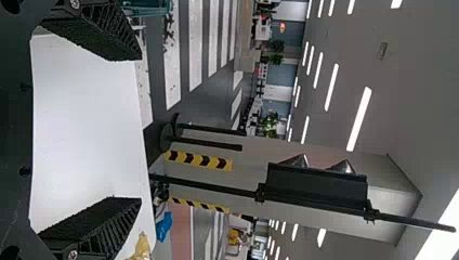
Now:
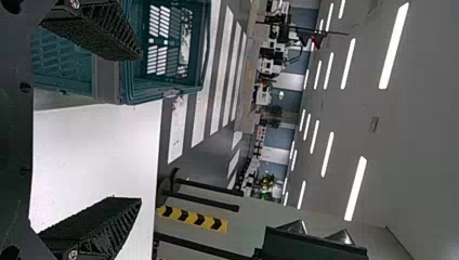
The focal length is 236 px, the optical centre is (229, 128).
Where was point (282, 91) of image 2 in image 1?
[282, 23]
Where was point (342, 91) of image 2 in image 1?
[349, 16]
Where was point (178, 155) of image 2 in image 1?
[177, 100]
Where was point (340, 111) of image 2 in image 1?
[346, 39]
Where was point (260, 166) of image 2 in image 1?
[263, 105]
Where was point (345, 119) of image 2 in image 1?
[351, 48]
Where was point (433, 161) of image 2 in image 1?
[443, 86]
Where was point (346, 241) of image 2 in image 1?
[347, 170]
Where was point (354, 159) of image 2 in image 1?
[358, 91]
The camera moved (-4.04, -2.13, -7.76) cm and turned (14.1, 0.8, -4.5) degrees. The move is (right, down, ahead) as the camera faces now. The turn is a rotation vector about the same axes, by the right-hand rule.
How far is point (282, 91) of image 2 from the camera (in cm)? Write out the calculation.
Match in image 1: (282, 23)
Lens distortion: small
Corrected for the turn = (282, 23) rotated by (-14.1, -0.8, 4.5) degrees = (280, 91)
Shift in x = 280 - 282 = -2 px, too small to triangulate
Estimated depth ≈ 1254.5 cm
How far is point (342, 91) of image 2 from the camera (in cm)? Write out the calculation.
Match in image 1: (349, 16)
Lens distortion: small
Corrected for the turn = (349, 16) rotated by (-14.1, -0.8, 4.5) degrees = (342, 90)
Shift in y = 90 - 91 = -1 px, too small to triangulate
Estimated depth ≈ 601.0 cm
